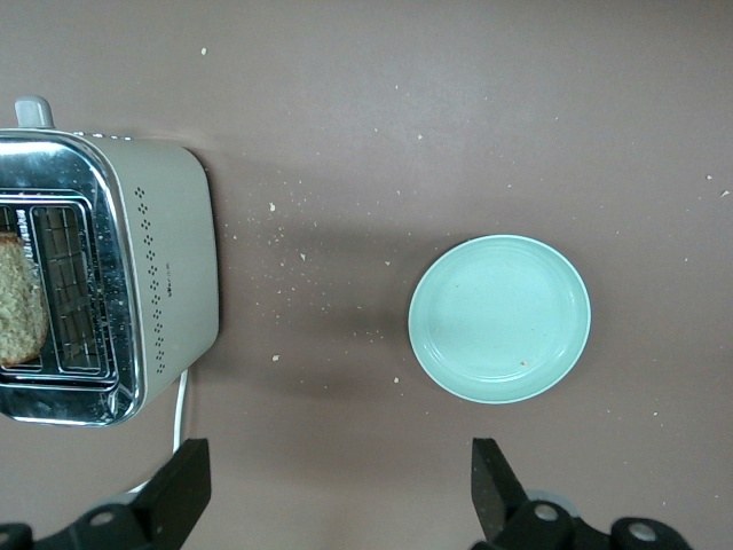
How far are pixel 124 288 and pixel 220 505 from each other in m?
0.410

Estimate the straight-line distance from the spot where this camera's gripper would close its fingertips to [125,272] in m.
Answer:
0.267

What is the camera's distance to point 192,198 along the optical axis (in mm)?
452

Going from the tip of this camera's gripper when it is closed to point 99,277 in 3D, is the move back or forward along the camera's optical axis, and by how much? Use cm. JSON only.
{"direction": "forward", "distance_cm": 18.1}

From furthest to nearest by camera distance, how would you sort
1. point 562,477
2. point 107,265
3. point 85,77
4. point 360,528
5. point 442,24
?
point 360,528 > point 562,477 > point 85,77 > point 442,24 > point 107,265

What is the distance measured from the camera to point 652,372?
1.689 ft

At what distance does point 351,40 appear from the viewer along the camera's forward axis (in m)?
0.454

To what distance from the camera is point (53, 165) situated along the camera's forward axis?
12.76 inches

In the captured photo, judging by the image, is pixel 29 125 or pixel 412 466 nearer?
pixel 29 125

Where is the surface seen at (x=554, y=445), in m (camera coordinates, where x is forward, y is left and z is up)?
(0.549, -0.230, -0.206)

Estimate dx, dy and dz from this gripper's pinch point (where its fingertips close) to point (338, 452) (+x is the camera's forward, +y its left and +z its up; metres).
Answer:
(0.414, 0.031, -0.162)

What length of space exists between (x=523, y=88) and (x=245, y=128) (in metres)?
0.297

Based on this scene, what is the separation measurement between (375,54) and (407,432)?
44.1 centimetres

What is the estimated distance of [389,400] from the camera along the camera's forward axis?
55.3cm

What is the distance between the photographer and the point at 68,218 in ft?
1.182

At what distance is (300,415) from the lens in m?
0.569

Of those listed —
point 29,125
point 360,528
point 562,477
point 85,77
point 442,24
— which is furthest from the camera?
point 360,528

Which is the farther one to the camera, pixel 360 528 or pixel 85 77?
pixel 360 528

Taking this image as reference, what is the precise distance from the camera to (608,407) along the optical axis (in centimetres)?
53.0

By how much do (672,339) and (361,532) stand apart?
18.36 inches

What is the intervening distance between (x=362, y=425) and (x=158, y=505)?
47.0cm

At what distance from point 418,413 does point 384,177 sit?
0.290 metres

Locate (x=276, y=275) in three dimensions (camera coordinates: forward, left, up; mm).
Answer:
(523, 110, 5)

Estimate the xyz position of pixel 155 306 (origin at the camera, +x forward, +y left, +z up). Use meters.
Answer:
(0.383, 0.186, -0.023)

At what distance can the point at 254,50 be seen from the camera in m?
0.464

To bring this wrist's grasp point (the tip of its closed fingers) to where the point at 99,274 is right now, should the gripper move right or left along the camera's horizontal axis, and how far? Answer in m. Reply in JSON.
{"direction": "left", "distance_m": 0.202}

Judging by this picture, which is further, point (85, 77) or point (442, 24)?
point (85, 77)
